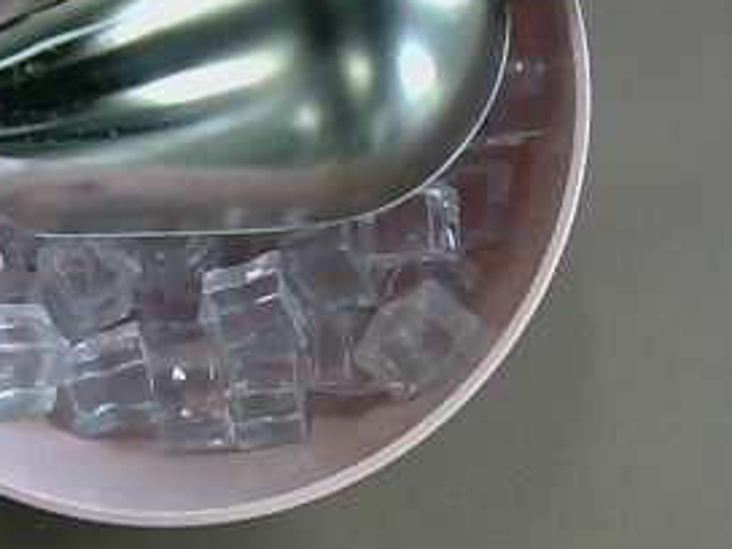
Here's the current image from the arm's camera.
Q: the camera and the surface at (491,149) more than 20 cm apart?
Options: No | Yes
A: Yes
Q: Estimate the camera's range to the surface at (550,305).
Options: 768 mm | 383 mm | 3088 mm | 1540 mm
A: 383 mm
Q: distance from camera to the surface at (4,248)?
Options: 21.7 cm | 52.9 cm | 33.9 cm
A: 33.9 cm
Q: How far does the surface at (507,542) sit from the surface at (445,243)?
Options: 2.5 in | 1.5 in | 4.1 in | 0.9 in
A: 4.1 in
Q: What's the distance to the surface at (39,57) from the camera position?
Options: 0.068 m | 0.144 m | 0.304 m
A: 0.304 m
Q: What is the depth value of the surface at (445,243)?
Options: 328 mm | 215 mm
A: 328 mm
